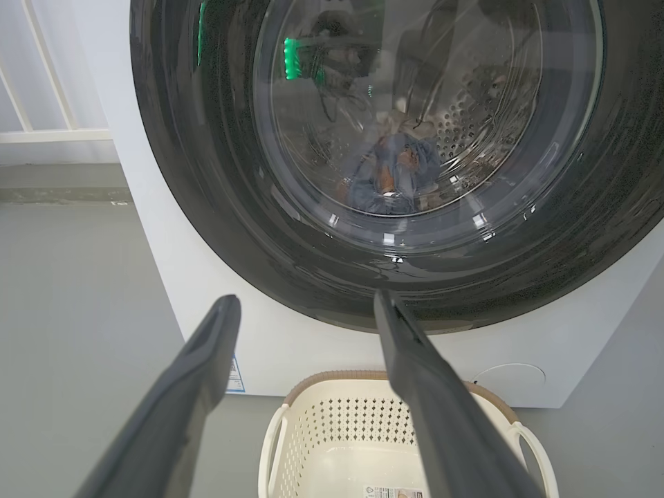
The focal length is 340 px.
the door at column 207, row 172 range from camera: 0.29 m
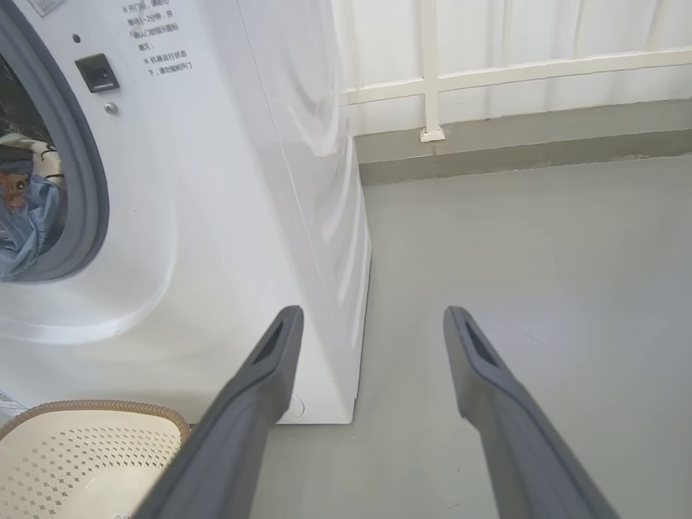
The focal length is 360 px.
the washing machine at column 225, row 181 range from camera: 0.24 m
